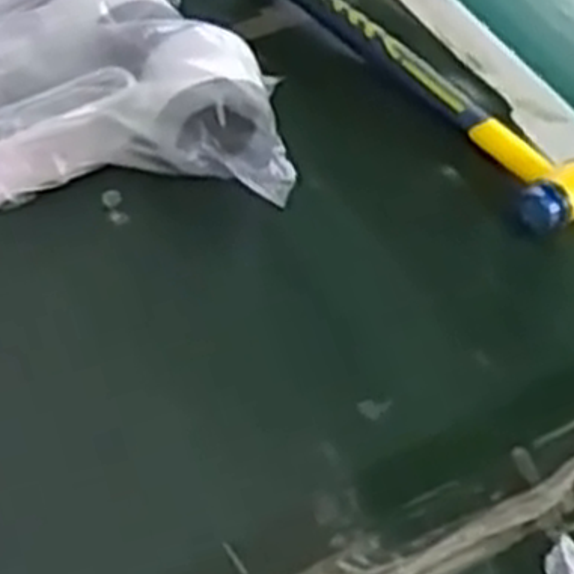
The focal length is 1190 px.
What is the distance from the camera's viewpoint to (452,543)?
1.606ft

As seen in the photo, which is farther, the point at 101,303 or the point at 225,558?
the point at 101,303

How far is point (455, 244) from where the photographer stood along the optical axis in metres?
0.587

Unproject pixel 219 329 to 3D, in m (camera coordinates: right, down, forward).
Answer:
(-0.031, 0.019, 0.553)

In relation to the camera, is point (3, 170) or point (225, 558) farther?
point (3, 170)

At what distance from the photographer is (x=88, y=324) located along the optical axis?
554 millimetres

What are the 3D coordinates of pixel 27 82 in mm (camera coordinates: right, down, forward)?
(-122, -96, 546)

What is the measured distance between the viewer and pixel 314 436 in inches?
20.67

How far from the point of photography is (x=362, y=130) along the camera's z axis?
2.048 feet

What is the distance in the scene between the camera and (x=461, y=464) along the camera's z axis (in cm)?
51.6

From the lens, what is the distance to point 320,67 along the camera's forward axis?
0.654 metres

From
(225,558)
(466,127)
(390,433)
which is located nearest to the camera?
(225,558)

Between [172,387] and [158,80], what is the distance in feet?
0.477

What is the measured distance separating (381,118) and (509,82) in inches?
3.77

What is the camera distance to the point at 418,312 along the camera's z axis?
56.0 centimetres

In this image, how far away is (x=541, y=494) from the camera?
0.509 metres

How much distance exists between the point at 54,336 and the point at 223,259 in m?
0.088

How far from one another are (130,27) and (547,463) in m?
0.273

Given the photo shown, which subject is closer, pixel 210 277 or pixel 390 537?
pixel 390 537

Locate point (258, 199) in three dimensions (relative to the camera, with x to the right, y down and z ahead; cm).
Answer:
(-1.4, -4.2, 57.6)

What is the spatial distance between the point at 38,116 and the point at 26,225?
0.190ft

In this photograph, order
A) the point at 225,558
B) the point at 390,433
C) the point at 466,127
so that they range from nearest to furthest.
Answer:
the point at 225,558 < the point at 390,433 < the point at 466,127

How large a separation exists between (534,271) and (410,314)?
70 mm
